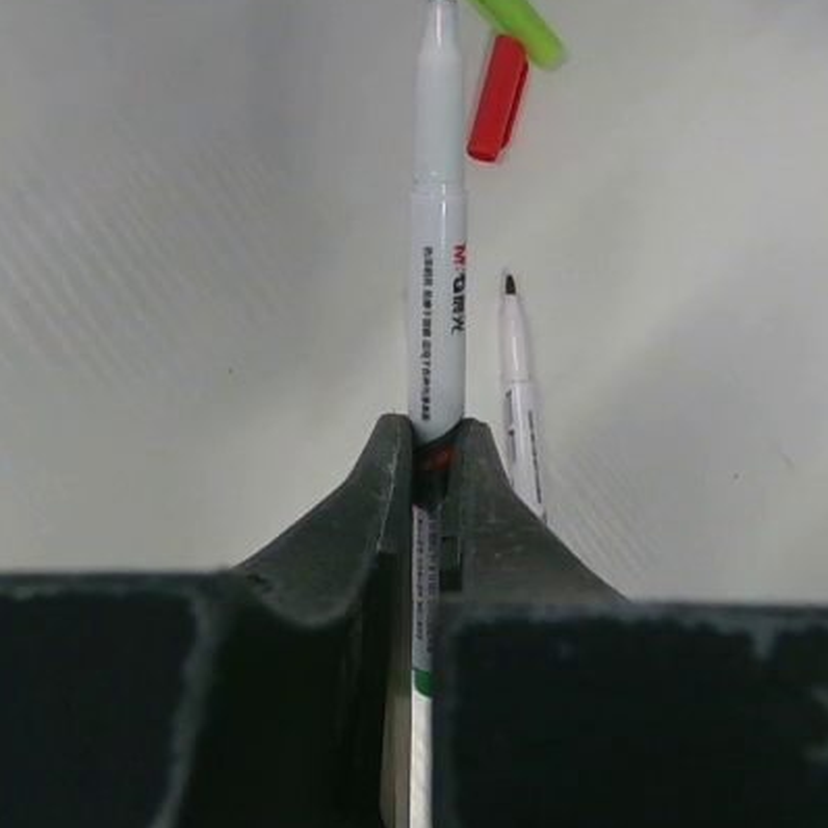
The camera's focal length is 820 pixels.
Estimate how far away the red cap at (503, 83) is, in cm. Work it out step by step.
Actual size ≈ 4.4 cm
Opposite edges: (484, 161), (515, 38)
Size in the image = √((515 - 484)² + (161 - 38)²) = 127 px
Distance = focal length · actual size / size in the image = 820 · 4.4 / 127 = 28.4 cm
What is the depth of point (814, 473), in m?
0.307
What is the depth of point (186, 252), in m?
0.247
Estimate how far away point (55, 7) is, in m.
0.241
